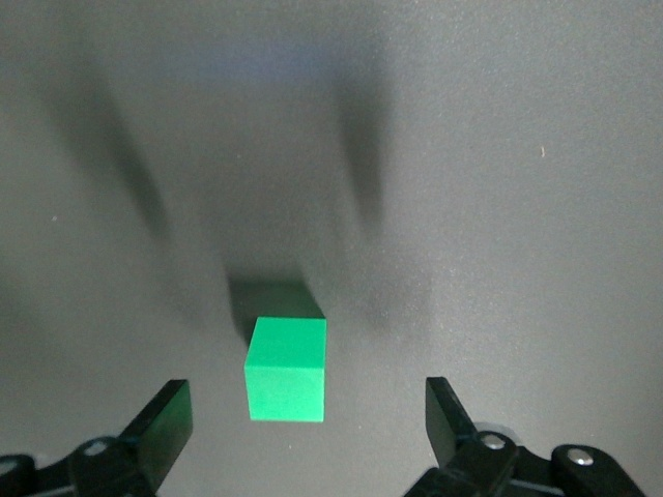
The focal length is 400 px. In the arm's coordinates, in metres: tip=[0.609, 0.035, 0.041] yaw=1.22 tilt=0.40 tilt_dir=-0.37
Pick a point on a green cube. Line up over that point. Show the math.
Green cube: pixel (287, 371)
Spot straight below the gripper: (311, 382)
Gap right in the image ≈ -0.010 m
Gap up in the image ≈ 0.006 m
Image right, in the arm's axes = (cos(yaw), sin(yaw)) = (cos(1.22), sin(1.22)) = (0.344, 0.939)
Image up, in the arm's axes = (-sin(yaw), cos(yaw)) = (-0.939, 0.344)
Move = gap right × image right + gap up × image up = -0.010 × (0.344, 0.939) + 0.006 × (-0.939, 0.344) = (-0.009, -0.007) m
New position = tip + move = (0.609, 0.035) + (-0.009, -0.007) = (0.600, 0.028) m
Distance to move = √((-0.009)² + (-0.007)²) = 0.011 m
Lined up already (within 0.02 m)? 0.011 < 0.02, so yes
